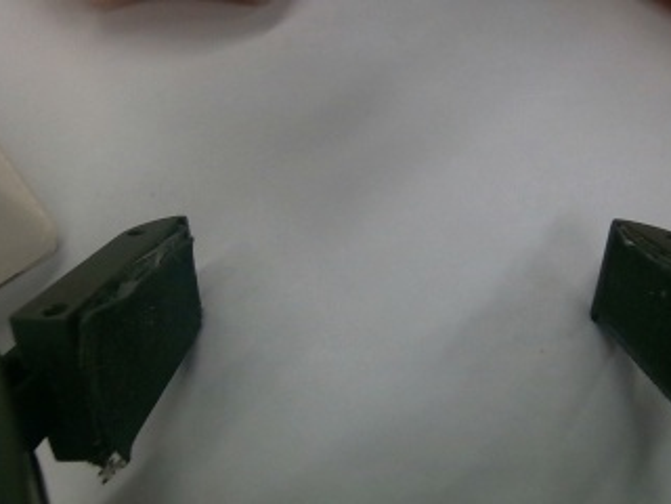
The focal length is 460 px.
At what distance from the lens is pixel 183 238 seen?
84 millimetres

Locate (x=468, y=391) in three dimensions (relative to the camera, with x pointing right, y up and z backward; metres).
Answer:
(0.027, -0.029, -0.091)

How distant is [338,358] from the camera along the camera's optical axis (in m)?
0.095

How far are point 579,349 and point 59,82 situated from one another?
14.9 centimetres

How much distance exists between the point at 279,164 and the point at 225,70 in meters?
0.036

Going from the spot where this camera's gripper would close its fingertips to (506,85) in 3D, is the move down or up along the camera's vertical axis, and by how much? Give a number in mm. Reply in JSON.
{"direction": "up", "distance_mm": 43}

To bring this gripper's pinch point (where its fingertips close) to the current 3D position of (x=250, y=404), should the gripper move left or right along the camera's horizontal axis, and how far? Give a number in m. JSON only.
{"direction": "left", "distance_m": 0.029}

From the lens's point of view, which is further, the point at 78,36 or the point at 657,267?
the point at 78,36

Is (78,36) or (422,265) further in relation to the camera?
(78,36)

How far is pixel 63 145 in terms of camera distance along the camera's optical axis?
0.396ft

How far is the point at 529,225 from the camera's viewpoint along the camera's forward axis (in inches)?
4.19

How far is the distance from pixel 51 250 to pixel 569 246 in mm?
119

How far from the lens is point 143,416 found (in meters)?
0.071

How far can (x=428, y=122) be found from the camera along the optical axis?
12.0 centimetres

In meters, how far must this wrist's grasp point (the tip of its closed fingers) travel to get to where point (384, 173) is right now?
0.017

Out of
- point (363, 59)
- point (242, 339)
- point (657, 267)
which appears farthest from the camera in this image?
point (363, 59)

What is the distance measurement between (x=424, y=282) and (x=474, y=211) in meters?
0.023

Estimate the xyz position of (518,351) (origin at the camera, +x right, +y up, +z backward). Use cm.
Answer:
(3.9, -2.1, -9.4)

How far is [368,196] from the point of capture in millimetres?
111

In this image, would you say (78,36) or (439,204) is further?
(78,36)

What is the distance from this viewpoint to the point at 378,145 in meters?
0.118

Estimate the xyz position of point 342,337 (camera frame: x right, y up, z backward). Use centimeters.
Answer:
(0.2, -1.8, -9.7)

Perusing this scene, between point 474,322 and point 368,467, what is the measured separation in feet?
0.121

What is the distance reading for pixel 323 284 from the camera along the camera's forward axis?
102mm

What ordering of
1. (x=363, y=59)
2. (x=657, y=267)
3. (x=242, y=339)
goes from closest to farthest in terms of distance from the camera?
(x=657, y=267) → (x=242, y=339) → (x=363, y=59)

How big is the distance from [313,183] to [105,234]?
5.0 centimetres

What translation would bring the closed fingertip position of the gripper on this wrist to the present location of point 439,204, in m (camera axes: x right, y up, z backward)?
(0.013, 0.007, -0.003)
